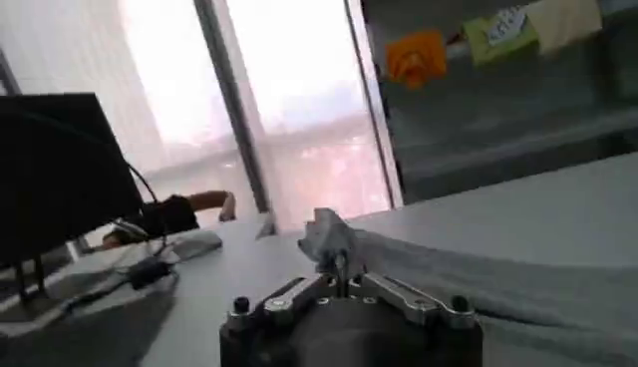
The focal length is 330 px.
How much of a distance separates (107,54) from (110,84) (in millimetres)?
154

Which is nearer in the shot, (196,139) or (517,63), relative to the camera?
(517,63)

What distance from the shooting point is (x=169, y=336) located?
40.1cm

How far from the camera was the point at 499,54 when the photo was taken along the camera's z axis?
1.013 meters

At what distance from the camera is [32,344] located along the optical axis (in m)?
0.461

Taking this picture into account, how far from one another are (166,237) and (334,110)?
109.0 centimetres

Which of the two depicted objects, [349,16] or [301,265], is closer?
[301,265]

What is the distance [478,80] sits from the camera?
1391 mm

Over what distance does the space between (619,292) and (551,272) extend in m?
0.052

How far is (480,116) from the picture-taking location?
4.676ft

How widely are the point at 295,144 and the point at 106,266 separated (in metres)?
1.139

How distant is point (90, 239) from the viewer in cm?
206.7

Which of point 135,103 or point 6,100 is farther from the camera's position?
point 135,103

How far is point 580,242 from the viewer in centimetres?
35.8

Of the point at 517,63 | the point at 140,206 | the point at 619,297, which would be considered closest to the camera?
the point at 619,297

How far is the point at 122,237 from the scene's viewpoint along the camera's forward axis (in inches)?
57.28

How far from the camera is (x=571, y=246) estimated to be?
0.355 m

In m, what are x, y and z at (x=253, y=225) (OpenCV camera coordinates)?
(-0.155, 0.089, 0.767)

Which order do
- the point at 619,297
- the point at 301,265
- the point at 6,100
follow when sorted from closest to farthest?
the point at 619,297 → the point at 301,265 → the point at 6,100

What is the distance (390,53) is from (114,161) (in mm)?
868

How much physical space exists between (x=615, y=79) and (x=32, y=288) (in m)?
1.996

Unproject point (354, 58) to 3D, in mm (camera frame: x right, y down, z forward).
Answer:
(167, -629, 1600)

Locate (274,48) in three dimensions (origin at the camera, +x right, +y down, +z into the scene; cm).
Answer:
(-23.0, -70.3, 165.7)
